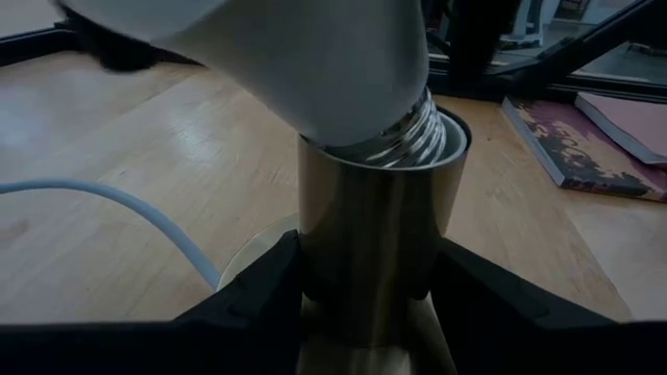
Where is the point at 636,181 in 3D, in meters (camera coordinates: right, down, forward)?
(0.186, -0.006, 0.207)

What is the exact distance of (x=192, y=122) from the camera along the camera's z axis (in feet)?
0.810

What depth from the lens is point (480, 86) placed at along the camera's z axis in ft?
1.067

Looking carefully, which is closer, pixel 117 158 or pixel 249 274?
pixel 249 274

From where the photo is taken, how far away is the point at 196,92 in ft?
0.973

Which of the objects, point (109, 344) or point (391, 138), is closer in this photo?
point (109, 344)

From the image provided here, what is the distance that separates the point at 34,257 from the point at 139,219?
1.56 inches

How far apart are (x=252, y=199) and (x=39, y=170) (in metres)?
0.123

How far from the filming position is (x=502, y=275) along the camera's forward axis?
0.075 m

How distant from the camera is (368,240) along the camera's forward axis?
0.074 m

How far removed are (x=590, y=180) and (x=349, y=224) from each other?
202mm

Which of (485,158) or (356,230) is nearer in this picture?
(356,230)

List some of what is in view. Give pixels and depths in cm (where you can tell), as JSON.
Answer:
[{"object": "white cable", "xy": [131, 198]}, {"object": "brushed-metal cylindrical socket", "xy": [381, 240], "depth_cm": 7.3}, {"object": "dark-red patterned book", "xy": [568, 141], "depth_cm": 24.8}]

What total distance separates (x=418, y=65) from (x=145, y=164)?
187 millimetres

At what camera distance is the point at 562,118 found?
0.933ft

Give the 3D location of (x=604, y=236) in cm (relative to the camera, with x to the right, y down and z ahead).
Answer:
(14.0, 2.4, 17.4)

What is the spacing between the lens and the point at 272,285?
0.070 meters

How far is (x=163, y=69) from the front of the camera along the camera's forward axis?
344 mm
